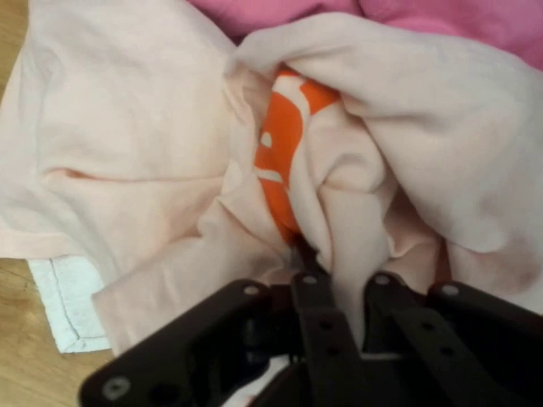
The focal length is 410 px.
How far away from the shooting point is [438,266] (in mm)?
154

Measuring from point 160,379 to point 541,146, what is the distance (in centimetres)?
13.1

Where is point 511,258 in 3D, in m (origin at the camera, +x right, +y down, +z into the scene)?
(0.079, 0.018, 0.143)

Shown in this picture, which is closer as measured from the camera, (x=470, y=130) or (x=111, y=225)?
(x=470, y=130)

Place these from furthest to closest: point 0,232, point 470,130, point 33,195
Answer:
point 0,232
point 33,195
point 470,130

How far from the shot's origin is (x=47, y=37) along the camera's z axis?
170 millimetres

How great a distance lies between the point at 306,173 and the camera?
141 mm

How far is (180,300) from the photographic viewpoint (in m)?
0.145

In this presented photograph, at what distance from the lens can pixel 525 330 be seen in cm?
10.6

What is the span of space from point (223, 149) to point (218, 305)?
0.253 feet

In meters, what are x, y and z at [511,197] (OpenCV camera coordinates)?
(0.076, -0.002, 0.137)

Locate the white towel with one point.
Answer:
(72, 307)

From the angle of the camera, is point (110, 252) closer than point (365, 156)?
No

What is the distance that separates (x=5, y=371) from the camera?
0.914 ft

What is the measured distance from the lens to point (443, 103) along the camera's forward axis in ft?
0.425

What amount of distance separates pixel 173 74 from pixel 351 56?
74mm

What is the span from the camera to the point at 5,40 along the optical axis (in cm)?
25.0
